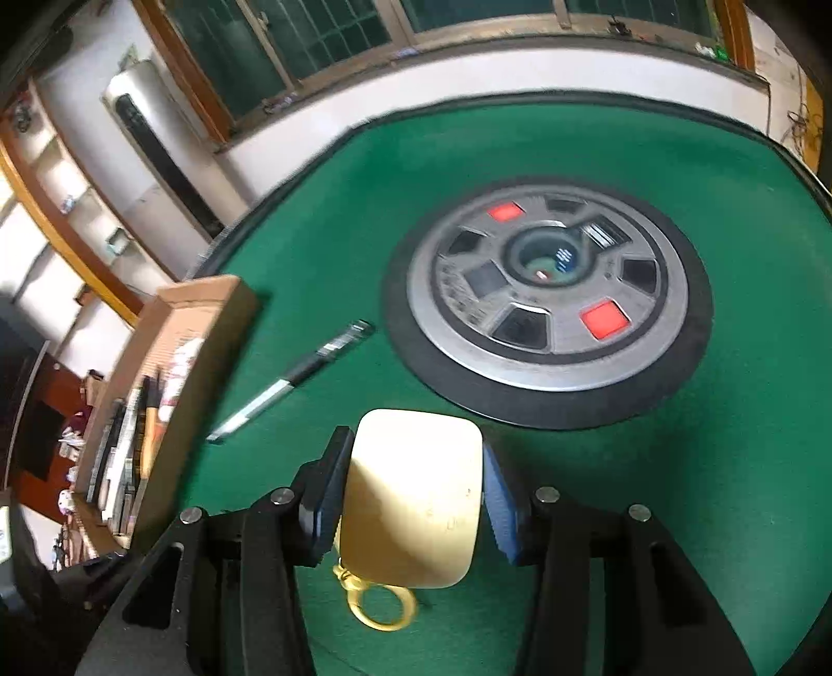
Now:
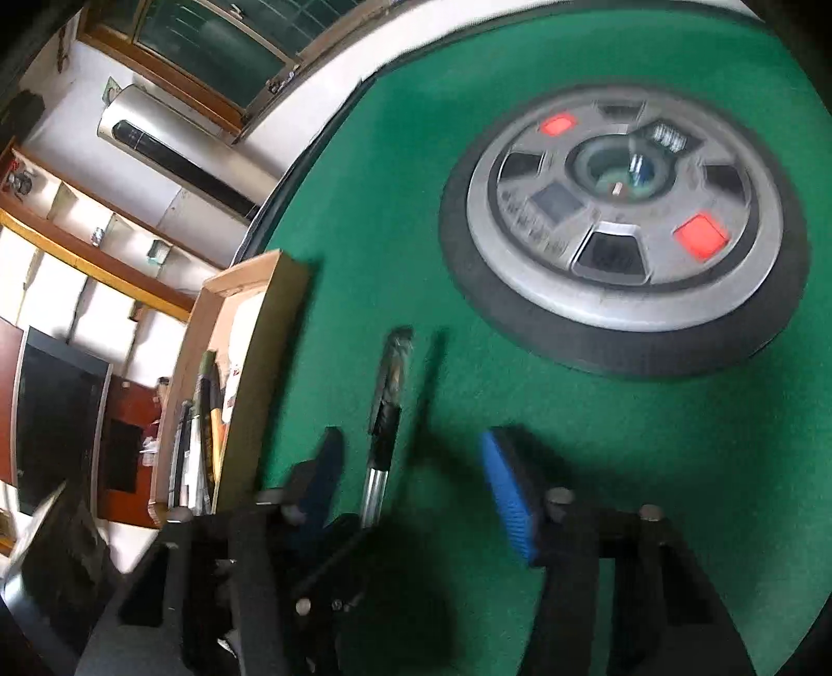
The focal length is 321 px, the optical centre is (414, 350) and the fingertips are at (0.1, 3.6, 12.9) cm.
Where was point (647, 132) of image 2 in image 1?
[581, 228]
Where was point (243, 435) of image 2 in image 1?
[178, 436]
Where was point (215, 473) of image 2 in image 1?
[143, 468]
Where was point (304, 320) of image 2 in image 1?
[248, 344]
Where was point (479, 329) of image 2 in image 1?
[400, 374]
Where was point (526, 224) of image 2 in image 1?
[456, 293]
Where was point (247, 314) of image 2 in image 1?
[192, 329]
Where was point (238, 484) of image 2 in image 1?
[166, 482]
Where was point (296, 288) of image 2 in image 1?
[243, 315]
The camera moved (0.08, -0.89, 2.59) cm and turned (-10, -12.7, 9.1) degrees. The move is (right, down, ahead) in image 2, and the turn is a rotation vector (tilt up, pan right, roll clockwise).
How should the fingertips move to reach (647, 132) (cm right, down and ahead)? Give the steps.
In image 1: (581, 228)
Lens distortion: too large to triangulate
Depth by eye ≈ 11.4 cm
Right of the camera ≈ 13.4 cm
Down from the camera ≈ -12.5 cm
From the fingertips = (right, down, depth) - fingertips = (13.4, -12.5, 11.4) - (0.1, 3.6, 12.9) = (13.3, -16.1, -1.5) cm
Would closing now pinch that exact spot? no
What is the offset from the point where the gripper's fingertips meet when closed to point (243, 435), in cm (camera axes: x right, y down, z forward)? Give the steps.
In image 1: (178, 436)
Lens distortion: too large to triangulate
Depth by eye ≈ 20.5 cm
Right of the camera ≈ -12.5 cm
Down from the camera ≈ 6.2 cm
From the fingertips = (right, down, depth) - fingertips = (-12.5, 6.2, 20.5) - (0.1, 3.6, 12.9) = (-12.6, 2.6, 7.6) cm
Would closing now pinch that exact spot? no
